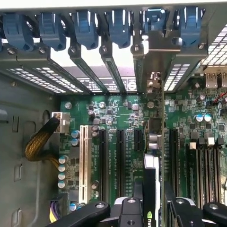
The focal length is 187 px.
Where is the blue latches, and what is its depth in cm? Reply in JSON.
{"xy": [120, 26], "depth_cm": 10.4}
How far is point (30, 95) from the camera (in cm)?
18.2
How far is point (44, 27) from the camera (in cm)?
10.5
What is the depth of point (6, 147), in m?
0.149
